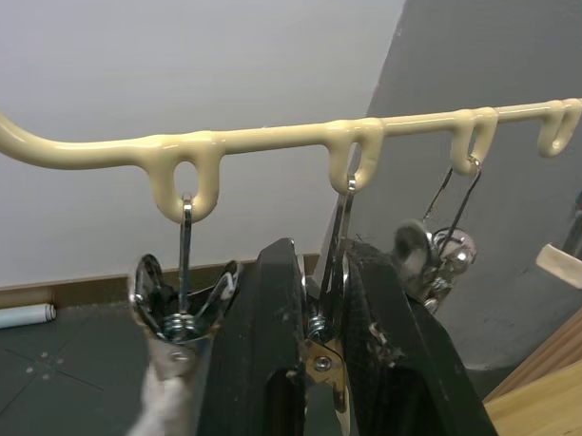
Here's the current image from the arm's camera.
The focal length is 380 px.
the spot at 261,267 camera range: 0.08 m
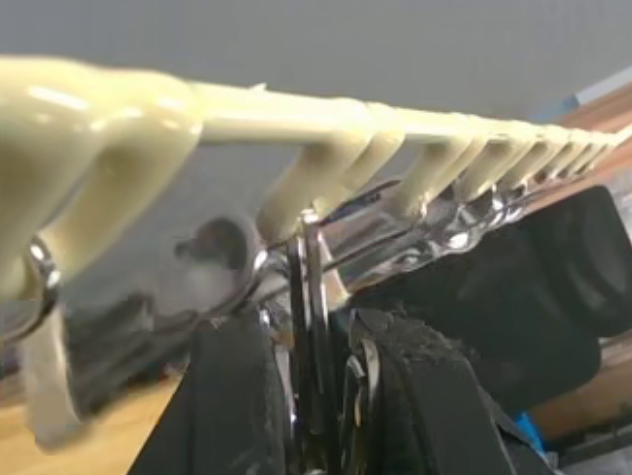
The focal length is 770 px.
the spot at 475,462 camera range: 0.07 m
